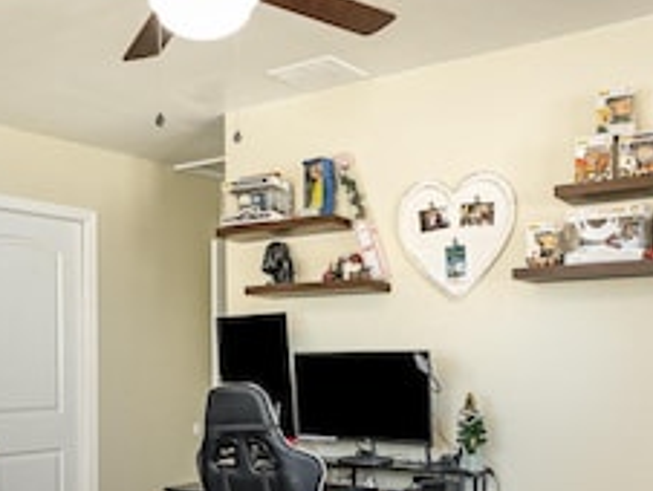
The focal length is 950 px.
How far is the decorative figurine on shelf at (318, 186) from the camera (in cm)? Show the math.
Edges: (320, 156), (320, 216)
Physical size ≈ 26.4 cm
Size in pixels = 216 - 156 = 60 px
Depth = focal length · physical size / size in pixels = 950 · 26.4 / 60 = 418.0 cm
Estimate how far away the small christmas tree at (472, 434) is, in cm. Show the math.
Edges: (472, 392), (471, 466)
Physical size ≈ 29.3 cm
Size in pixels = √((472 - 471)² + (466 - 392)²) = 74 px
Depth = focal length · physical size / size in pixels = 950 · 29.3 / 74 = 376.1 cm
